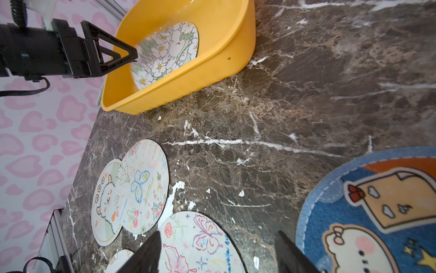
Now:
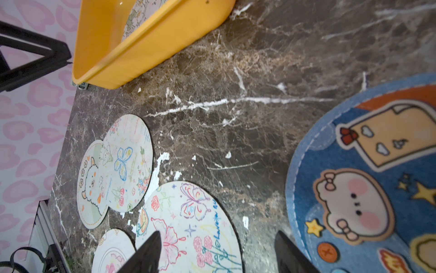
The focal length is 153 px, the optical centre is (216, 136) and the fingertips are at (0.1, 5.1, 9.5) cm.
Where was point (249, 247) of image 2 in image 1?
out of view
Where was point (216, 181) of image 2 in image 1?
[228, 217]
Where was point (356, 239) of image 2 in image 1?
out of view
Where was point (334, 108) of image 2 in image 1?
[343, 165]
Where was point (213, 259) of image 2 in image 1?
out of view
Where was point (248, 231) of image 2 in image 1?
[258, 272]
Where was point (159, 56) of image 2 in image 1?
[182, 92]
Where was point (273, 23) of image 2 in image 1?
[286, 77]
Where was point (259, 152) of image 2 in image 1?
[271, 195]
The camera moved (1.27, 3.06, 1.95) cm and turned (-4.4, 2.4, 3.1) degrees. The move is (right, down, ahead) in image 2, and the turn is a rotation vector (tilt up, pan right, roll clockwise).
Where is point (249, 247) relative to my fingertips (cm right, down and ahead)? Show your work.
Match in image 1: out of view, so can't triangulate
Estimated depth ≈ 15.7 cm
Right of the camera ≈ 3.5 cm
Down from the camera ≈ 10.6 cm
From the fingertips = (right, down, depth) − fingertips = (3.5, 10.6, 15.7) − (0.1, 5.1, 9.5) = (3.4, 5.5, 6.2) cm
Is that point where the fingertips would close? no
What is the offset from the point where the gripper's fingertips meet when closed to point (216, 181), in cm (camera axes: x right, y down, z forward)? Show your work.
Match in image 1: (228, 217)
Lens distortion: small, but non-square pixels can throw off triangulation
Estimated depth ≈ 18.7 cm
Right of the camera ≈ 0.0 cm
Down from the camera ≈ 5.1 cm
From the fingertips = (right, down, depth) − fingertips = (0.0, 5.1, 18.7) − (0.1, 5.1, 9.5) = (-0.1, 0.0, 9.2) cm
Is that point where the fingertips would close? no
